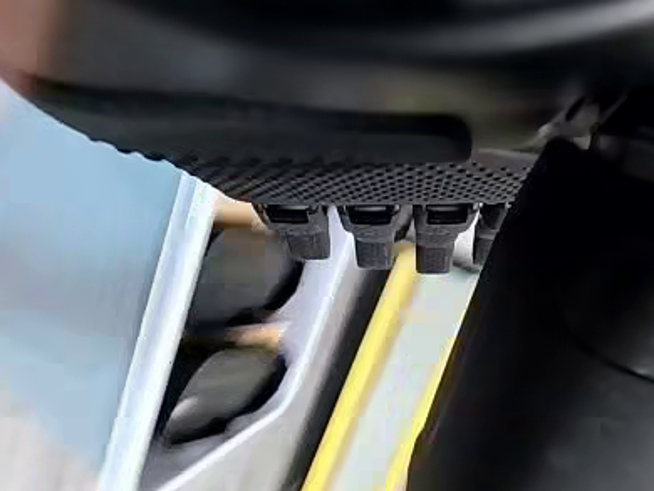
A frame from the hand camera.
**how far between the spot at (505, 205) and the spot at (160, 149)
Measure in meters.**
0.077 meters

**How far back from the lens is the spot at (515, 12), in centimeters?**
4.5 centimeters

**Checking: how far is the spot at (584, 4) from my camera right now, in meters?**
0.043 meters

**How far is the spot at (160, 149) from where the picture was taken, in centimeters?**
7.4 centimeters

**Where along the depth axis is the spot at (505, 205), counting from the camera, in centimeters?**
11.7 centimeters

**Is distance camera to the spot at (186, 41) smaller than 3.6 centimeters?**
no

